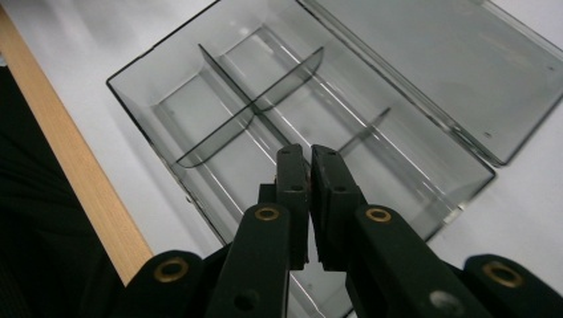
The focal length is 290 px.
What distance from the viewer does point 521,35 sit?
200 mm

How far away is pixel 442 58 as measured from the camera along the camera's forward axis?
0.652 ft

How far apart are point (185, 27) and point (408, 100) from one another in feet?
0.453

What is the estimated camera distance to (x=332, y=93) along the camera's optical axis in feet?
0.661

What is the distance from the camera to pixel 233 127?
189 mm

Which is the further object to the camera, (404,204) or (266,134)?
(266,134)

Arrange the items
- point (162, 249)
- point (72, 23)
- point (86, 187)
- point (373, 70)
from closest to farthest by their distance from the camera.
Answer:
point (373, 70), point (162, 249), point (86, 187), point (72, 23)

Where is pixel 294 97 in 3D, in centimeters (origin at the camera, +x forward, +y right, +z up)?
(20.4, 0.9, 4.3)

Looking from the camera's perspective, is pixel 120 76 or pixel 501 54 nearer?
pixel 120 76

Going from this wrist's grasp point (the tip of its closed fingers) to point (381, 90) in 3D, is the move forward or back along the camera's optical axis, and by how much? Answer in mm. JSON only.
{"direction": "forward", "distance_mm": 57}

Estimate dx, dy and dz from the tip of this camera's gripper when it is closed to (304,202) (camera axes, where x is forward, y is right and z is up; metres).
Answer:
(-0.037, -0.003, -0.005)

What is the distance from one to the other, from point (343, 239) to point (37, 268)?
0.275m

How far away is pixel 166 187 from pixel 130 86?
69mm

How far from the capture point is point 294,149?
98mm

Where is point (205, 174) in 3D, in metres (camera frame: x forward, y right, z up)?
(0.194, -0.051, -0.010)

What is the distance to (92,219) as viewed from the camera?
215 mm

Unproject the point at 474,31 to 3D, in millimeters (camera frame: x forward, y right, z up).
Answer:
(204, 138, 91)

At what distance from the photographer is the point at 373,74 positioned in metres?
0.163

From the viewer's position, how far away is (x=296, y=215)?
0.248 feet

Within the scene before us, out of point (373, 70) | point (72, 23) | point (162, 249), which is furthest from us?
point (72, 23)

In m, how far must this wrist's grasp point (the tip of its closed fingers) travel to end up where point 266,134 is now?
0.091

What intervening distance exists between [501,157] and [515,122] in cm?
3.8

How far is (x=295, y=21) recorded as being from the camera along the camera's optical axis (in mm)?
223

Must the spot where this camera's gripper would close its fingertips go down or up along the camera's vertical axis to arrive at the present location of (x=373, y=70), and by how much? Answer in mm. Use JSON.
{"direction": "up", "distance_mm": 55}

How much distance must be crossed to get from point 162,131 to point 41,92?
0.138 m

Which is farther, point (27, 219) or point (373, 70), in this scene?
point (27, 219)
